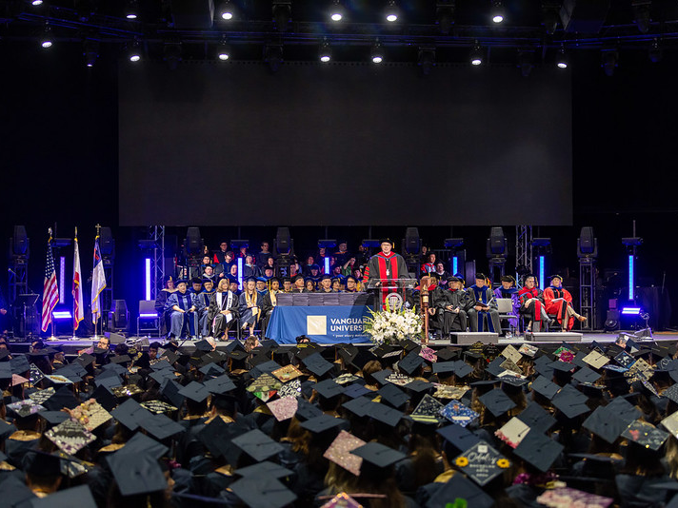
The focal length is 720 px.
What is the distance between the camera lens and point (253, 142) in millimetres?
13226

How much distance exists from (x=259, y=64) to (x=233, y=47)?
2.48 ft

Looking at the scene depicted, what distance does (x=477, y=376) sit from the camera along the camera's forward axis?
6349 millimetres

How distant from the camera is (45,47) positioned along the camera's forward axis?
11601 millimetres

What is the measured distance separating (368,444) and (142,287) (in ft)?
39.4

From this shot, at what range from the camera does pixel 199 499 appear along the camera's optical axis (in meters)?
3.08

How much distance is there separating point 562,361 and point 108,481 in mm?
4412

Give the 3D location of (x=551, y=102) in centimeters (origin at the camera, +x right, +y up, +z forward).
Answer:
(397, 283, 1334)

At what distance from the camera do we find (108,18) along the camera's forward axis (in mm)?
11995

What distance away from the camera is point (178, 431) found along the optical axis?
4119mm

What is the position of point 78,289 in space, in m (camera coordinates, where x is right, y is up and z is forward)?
(-4.55, -0.62, 12.69)

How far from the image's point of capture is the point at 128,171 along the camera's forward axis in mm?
13113

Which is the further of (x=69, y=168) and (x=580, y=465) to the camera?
(x=69, y=168)

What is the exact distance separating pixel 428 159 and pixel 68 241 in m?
6.70

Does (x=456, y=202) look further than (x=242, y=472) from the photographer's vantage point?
Yes

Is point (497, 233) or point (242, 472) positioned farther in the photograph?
point (497, 233)

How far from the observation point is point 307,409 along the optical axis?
431 centimetres

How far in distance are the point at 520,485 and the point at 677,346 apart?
5480mm

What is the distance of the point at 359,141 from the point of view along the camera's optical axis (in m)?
13.3

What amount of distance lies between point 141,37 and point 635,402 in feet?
33.4

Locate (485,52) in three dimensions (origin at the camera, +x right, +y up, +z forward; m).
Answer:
(2.78, 3.83, 13.65)
